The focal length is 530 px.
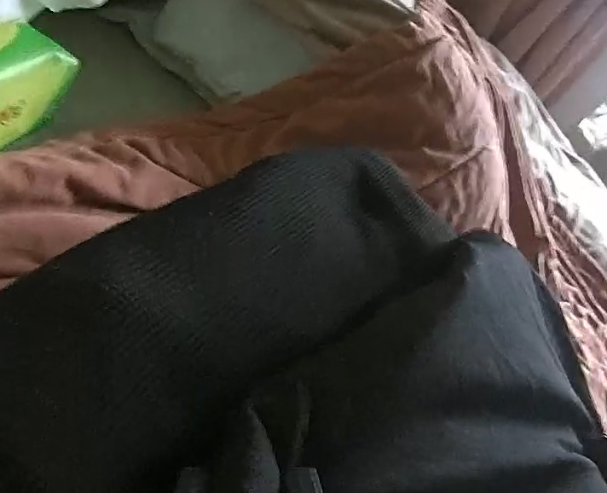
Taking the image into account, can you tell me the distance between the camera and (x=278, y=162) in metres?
0.24

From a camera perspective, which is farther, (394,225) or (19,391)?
(394,225)

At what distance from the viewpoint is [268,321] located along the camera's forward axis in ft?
0.57

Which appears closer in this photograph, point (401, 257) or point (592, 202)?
point (401, 257)

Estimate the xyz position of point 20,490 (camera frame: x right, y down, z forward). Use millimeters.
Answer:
(-64, 54, 98)

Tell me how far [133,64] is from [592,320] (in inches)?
32.58

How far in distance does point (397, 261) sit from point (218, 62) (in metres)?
0.30

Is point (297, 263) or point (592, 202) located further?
point (592, 202)

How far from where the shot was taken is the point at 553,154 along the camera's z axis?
47.56 inches

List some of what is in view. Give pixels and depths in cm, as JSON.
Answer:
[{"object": "pillow", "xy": [228, 37], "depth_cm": 45.6}, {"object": "black pants", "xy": [169, 336], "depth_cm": 14.6}]

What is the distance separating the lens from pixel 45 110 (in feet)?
1.01

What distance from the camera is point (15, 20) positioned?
0.839ft

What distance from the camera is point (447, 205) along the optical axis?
467mm

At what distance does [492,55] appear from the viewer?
4.126 feet

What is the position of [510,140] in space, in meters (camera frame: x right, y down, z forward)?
(0.328, -0.178, 0.783)

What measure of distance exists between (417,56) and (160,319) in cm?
39.1

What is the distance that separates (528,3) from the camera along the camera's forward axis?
4.532 feet

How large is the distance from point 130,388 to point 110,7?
18.51 inches
